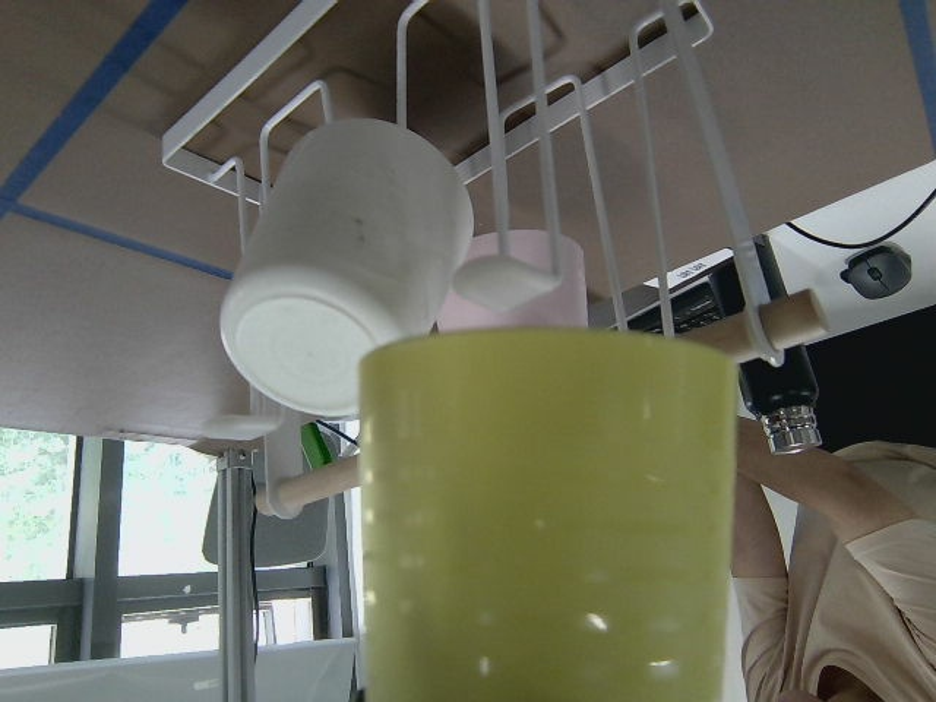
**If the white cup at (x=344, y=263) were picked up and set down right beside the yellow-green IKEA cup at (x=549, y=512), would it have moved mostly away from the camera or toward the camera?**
Toward the camera.

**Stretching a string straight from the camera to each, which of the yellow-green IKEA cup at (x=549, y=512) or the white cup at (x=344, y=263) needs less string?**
The yellow-green IKEA cup.

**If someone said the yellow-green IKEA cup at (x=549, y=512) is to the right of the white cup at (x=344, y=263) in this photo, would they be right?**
Yes.

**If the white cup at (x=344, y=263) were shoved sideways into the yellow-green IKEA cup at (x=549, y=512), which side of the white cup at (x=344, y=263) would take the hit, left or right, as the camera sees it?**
Right.

